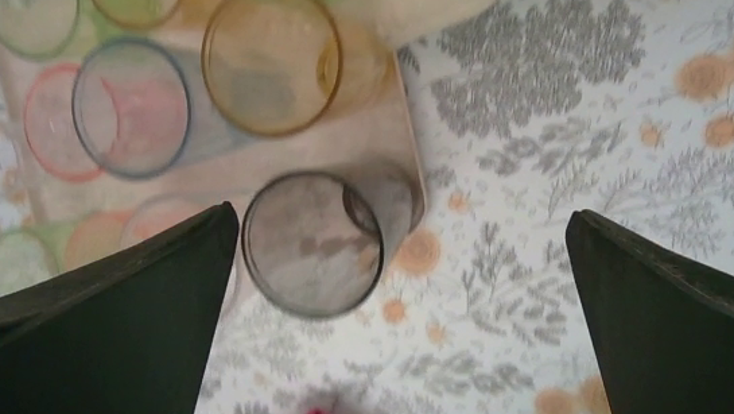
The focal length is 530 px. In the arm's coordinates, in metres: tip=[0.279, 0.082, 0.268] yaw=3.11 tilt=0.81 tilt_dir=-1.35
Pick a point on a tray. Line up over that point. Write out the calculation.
Tray: at (379, 131)
Going straight down, the gripper lands at: (495, 146)
Offset right in the picture ≈ -0.089 m
Offset up in the picture ≈ 0.010 m
Picture right, in the arm's axes = (cos(yaw), sin(yaw)) = (cos(3.11), sin(3.11)) = (-1.000, 0.032)
Picture up, in the arm's axes = (-sin(yaw), cos(yaw)) = (-0.032, -1.000)
Move = offset right × picture right + offset up × picture up = -0.089 × (-1.000, 0.032) + 0.010 × (-0.032, -1.000) = (0.089, -0.013) m
Goal = tip + move = (0.279, 0.082) + (0.089, -0.013) = (0.368, 0.069) m
Distance to move = √(0.089² + (-0.013)²) = 0.090 m
Lined up before moving (within 0.02 m)? 0.090 ≥ 0.02, so no
